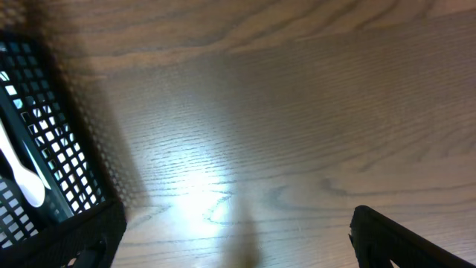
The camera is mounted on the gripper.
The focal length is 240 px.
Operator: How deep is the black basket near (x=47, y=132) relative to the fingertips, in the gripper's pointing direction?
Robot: 138 mm.
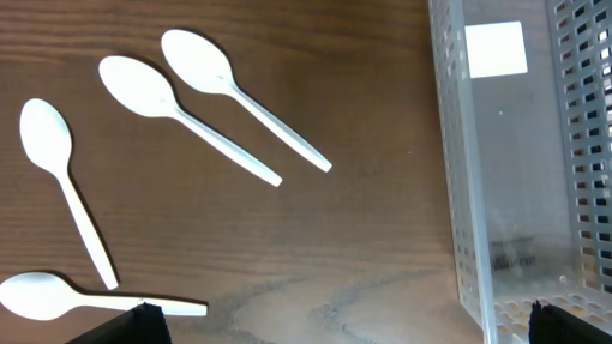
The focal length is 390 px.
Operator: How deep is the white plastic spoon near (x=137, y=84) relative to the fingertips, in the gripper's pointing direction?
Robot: 249 mm.
